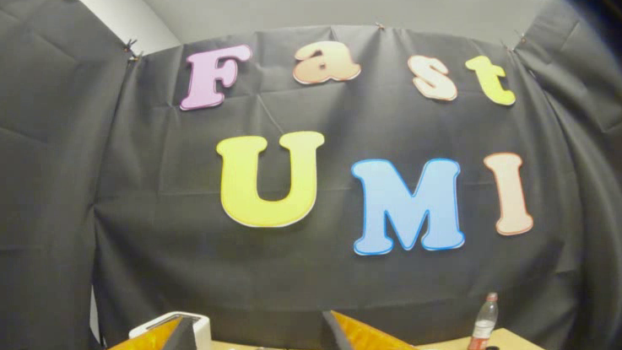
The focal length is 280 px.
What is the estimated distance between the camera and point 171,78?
1.030 metres

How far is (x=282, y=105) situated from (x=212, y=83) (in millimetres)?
332

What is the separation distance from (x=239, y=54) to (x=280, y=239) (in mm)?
896

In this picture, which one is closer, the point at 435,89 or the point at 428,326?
the point at 428,326

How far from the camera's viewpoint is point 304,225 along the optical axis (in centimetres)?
79.8

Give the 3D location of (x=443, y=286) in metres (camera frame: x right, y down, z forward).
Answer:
(0.434, 0.367, 0.706)

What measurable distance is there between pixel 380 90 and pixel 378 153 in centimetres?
29.4

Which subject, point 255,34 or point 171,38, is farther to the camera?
point 171,38

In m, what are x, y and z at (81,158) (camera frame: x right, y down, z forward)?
(-0.841, -0.095, 0.741)

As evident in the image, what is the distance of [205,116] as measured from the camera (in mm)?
943

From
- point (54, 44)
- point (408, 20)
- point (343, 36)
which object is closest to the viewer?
point (54, 44)

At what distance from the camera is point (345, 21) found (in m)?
2.156

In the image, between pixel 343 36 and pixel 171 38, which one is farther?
pixel 171 38

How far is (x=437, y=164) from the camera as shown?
0.847m

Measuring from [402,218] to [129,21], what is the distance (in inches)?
93.47

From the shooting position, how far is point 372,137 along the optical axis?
2.941 feet

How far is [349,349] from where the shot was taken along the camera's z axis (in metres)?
0.098

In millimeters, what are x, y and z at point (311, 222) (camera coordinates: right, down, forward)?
(5, 160, 801)

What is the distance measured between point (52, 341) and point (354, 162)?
3.949 ft

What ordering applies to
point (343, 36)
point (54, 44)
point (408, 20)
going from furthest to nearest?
point (408, 20) → point (343, 36) → point (54, 44)

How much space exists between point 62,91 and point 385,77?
1.244m

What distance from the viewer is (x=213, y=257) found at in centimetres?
76.8

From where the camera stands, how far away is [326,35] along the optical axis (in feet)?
3.560
